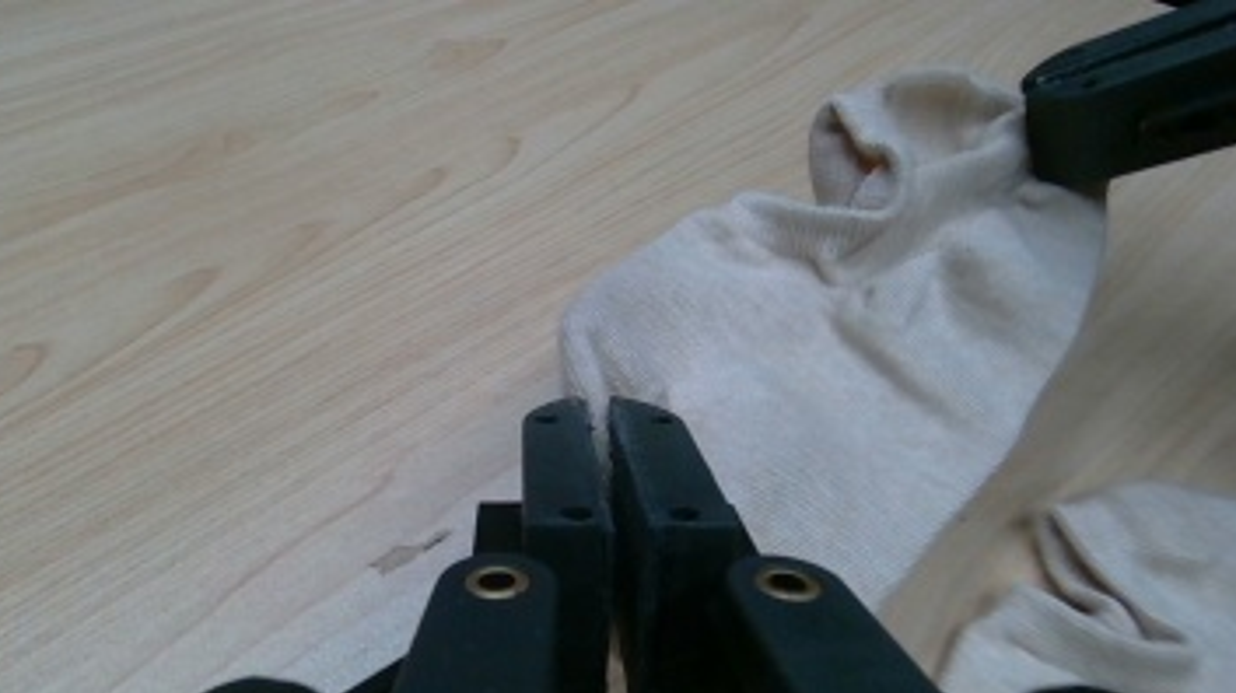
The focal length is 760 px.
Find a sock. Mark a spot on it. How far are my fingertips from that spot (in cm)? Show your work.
Where the fingertips would meet: at (587, 471), depth ≈ 11.4 cm
Sock: at (845, 327), depth ≈ 13.7 cm
Forward = object depth - fingertip depth = 13.7 - 11.4 = 2.3 cm
Right of the fingertips ≈ 4.9 cm
Down from the fingertips ≈ -2.4 cm
Straight-line distance = √(forward² + right² + down²) = √(2.3² + 4.9² + (-2.4)²) = 5.9 cm
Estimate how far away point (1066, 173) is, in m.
0.164
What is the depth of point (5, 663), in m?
0.150
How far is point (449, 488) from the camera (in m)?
0.181
